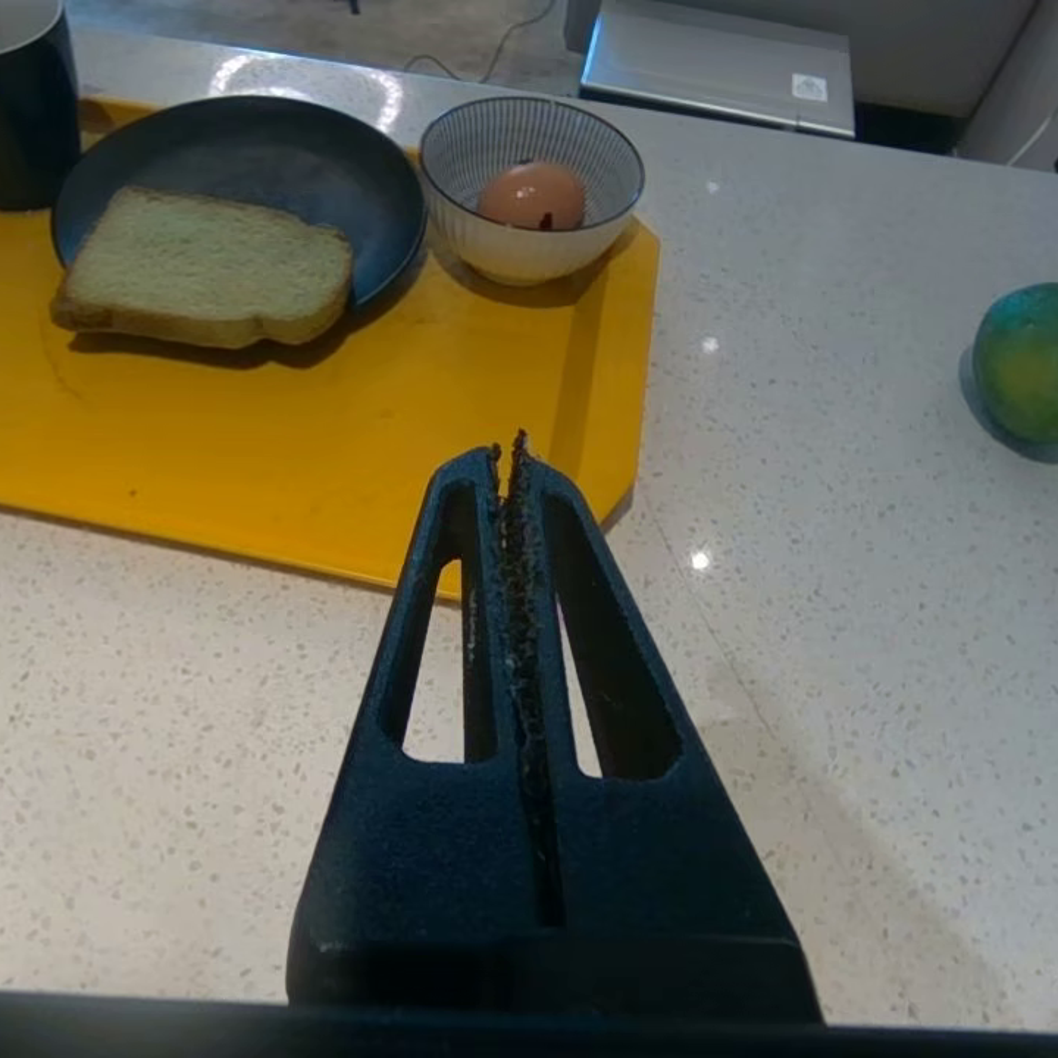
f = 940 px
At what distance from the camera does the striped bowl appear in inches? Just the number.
20.1
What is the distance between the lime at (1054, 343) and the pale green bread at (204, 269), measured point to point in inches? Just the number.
15.8
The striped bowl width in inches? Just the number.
4.5
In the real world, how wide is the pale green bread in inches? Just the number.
5.3
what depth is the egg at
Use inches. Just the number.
19.3
